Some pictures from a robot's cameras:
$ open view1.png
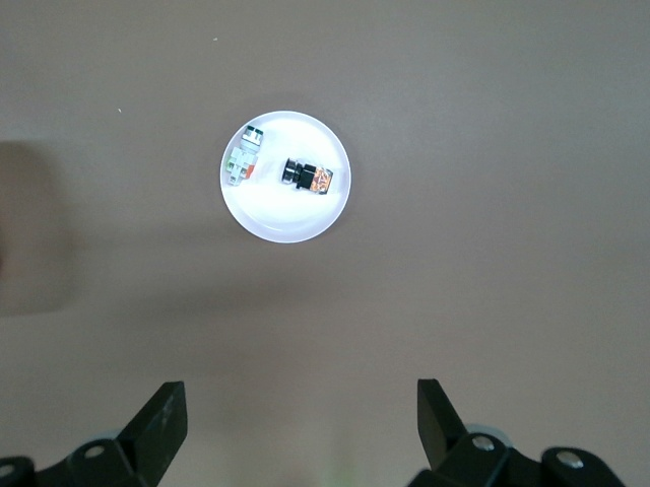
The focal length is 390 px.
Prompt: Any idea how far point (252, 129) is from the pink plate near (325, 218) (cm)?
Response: Roughly 16.1 cm in a straight line.

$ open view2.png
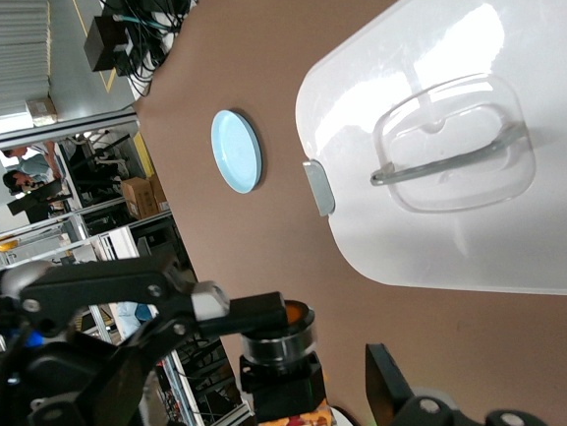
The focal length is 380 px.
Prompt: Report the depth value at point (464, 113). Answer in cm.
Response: 27.6 cm from the camera.

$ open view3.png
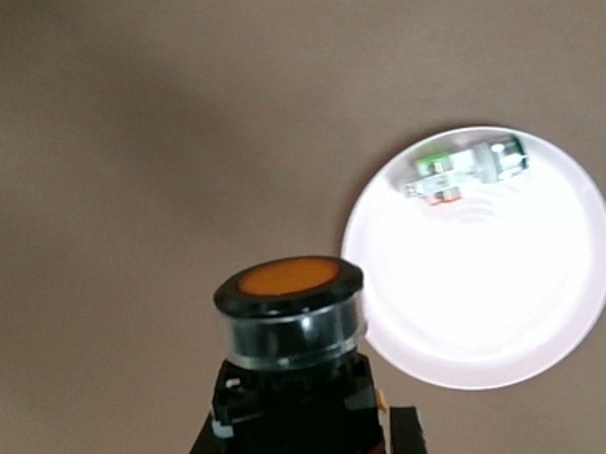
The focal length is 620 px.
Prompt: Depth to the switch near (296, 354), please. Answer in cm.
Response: About 13.3 cm.

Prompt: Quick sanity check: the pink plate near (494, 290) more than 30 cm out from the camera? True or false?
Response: True.

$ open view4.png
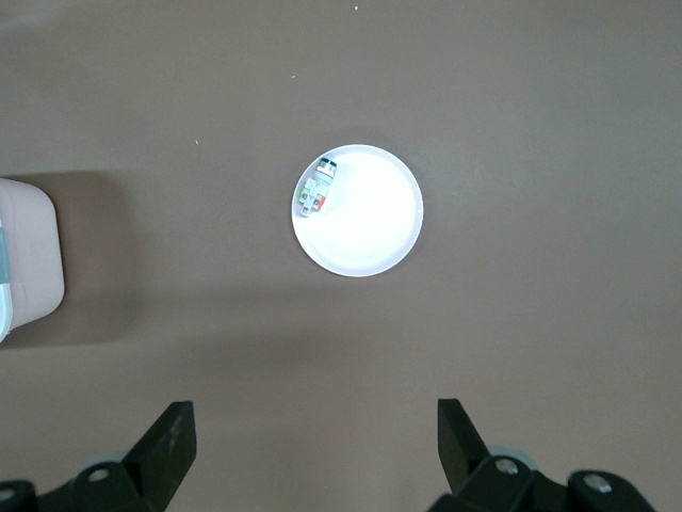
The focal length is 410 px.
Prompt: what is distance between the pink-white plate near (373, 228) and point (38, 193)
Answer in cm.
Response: That's roughly 47.5 cm.

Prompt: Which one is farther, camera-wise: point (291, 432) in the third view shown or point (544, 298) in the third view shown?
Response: The more distant is point (544, 298) in the third view shown.

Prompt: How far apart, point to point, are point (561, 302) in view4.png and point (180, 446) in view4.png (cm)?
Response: Best guess: 59.2 cm.

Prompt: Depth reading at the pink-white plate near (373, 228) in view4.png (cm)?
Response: Looks like 59.5 cm.

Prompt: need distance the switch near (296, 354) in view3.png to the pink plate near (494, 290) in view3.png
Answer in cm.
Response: ~32.9 cm

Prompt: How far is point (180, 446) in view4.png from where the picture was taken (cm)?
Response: Somewhere near 13.6 cm.

